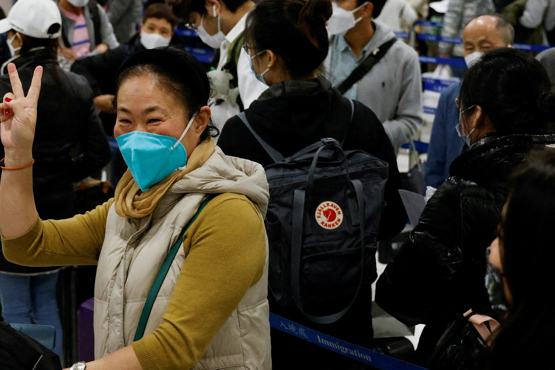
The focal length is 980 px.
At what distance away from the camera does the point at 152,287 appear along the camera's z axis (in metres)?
1.99

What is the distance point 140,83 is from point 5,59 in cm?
300

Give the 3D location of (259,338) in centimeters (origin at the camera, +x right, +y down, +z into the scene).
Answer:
(-4, 33, 207)

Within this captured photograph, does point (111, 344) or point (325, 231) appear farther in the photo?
point (325, 231)

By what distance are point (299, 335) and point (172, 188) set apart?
89 cm

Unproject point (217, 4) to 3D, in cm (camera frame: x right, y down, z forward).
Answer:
(-27, -81, 442)

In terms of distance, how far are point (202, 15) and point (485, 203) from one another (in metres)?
2.41

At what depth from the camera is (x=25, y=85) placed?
3.63 metres

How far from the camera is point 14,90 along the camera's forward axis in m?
2.13

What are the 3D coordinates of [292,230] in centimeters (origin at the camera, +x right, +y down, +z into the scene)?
(4, 12, 260)

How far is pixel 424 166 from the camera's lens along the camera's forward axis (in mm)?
5027

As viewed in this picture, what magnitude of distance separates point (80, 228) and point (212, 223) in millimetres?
454

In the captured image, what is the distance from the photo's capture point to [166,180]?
2065mm

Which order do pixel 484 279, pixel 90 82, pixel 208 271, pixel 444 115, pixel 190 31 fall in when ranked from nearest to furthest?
pixel 208 271 < pixel 484 279 < pixel 444 115 < pixel 90 82 < pixel 190 31

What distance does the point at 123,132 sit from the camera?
2.11 metres

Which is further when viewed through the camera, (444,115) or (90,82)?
(90,82)

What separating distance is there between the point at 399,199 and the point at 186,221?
3.80 feet

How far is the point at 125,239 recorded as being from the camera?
6.85 feet

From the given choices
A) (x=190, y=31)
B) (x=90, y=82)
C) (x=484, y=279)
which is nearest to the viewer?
(x=484, y=279)

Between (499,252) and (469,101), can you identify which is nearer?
(499,252)

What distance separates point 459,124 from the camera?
2.69 meters

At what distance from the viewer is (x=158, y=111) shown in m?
2.09

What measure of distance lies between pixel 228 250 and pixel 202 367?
0.86 feet
